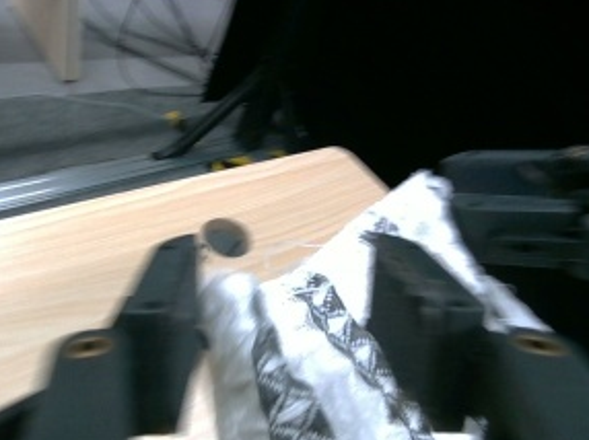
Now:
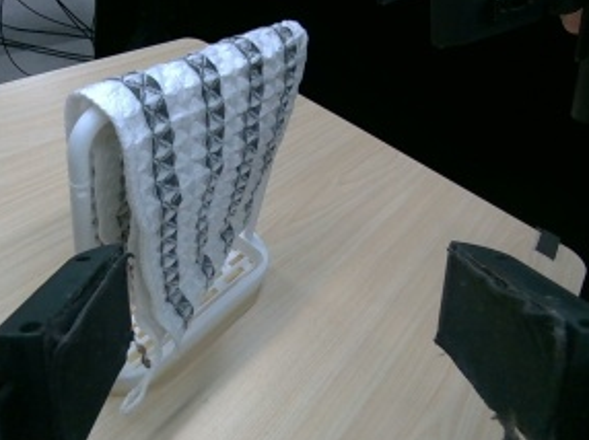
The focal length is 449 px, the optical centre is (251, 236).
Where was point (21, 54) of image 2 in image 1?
[130, 61]
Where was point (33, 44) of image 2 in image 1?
[144, 53]
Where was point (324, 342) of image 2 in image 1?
out of view
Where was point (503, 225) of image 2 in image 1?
out of view
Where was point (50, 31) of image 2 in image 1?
[162, 42]
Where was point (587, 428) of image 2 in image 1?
on the gripper
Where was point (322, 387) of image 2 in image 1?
out of view
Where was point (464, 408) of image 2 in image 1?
out of view
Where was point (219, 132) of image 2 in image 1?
out of view
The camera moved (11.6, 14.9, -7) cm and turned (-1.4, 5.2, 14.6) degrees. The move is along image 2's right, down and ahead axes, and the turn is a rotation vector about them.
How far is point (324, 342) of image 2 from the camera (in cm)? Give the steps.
Match in image 1: out of view, so can't triangulate
Depth by eye ≈ 33.9 cm
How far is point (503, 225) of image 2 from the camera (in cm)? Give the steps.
Match in image 1: out of view, so can't triangulate
Depth by eye ≈ 50.3 cm
